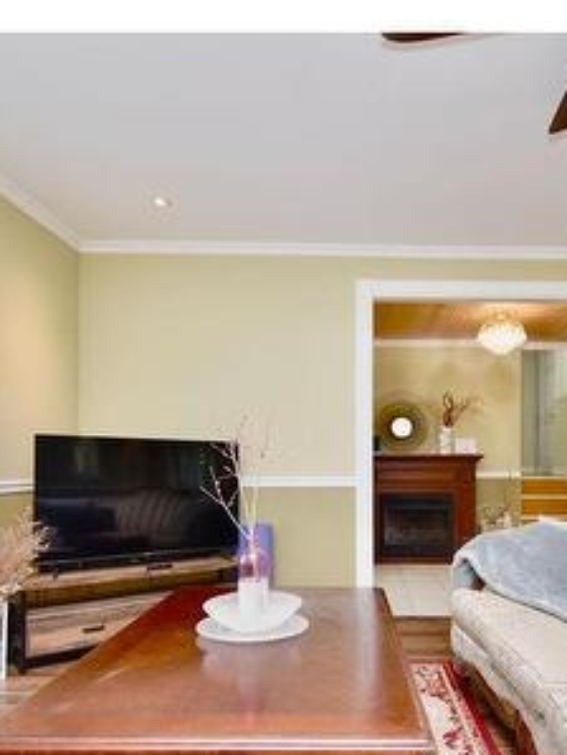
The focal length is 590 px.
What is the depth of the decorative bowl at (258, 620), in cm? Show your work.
Edges: (203, 610), (303, 605)
True size ~ 31.8 cm
Size in the image = sqrt((303 - 203)**2 + (610 - 605)**2) = 100 px
Distance = focal length * true size / size in the image = 590 * 31.8 / 100 = 187.6 cm
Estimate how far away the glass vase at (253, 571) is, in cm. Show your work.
Edges: (255, 521), (253, 619)
True size ~ 30.9 cm
Size in the image = sqrt((255 - 253)**2 + (619 - 521)**2) = 98 px
Distance = focal length * true size / size in the image = 590 * 30.9 / 98 = 186.0 cm
